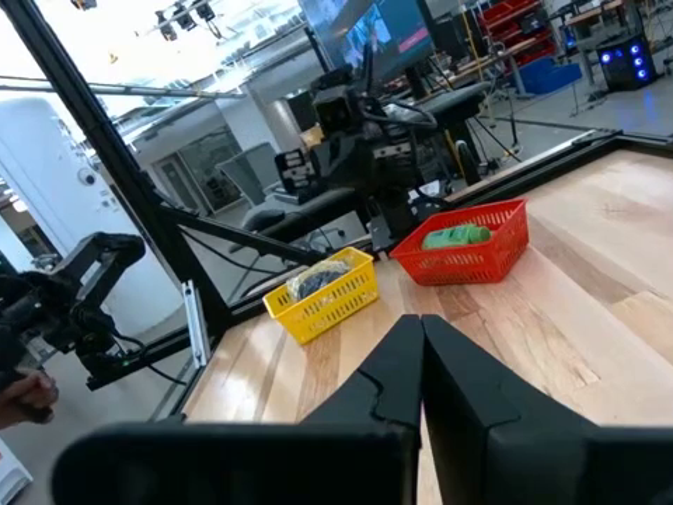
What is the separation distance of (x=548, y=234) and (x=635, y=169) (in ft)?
0.603

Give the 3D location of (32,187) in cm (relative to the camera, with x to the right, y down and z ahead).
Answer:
(-207.0, -44.7, 328.6)

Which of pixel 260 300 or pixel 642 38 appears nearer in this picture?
pixel 260 300

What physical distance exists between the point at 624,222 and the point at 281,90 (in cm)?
435.1

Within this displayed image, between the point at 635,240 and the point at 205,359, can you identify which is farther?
the point at 205,359

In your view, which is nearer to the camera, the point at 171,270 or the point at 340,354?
the point at 340,354

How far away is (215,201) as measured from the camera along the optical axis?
4460 millimetres

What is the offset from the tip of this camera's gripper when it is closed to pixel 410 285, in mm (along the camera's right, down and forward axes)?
(81, 26, 507)

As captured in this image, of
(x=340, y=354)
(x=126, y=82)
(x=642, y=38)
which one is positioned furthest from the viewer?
(x=126, y=82)

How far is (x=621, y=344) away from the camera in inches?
13.14

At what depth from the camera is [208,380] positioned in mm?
658

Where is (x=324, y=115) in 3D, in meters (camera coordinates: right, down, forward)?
(-0.014, -0.174, 0.582)

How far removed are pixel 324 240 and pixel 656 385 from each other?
0.859 m

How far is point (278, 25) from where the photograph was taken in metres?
4.341

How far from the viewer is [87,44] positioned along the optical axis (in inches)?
155.68

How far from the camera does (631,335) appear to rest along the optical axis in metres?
0.336

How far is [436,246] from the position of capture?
1.930 feet

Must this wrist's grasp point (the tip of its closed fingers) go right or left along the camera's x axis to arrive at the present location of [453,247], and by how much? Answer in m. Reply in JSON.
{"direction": "right", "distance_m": 0.116}

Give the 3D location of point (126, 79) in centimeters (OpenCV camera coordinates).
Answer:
(-181.5, -151.1, 411.6)

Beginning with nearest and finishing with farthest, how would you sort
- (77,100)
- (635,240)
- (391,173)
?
(635,240) < (391,173) < (77,100)

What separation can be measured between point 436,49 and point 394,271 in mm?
545

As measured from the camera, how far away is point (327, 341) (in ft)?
1.925

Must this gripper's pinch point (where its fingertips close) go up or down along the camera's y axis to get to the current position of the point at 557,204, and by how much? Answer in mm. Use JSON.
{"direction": "up", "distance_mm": 88}

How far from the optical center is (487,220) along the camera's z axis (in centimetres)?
57.5

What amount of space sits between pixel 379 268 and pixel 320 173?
0.773ft

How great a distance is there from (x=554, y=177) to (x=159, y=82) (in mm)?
4215

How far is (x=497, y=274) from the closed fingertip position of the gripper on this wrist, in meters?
0.426
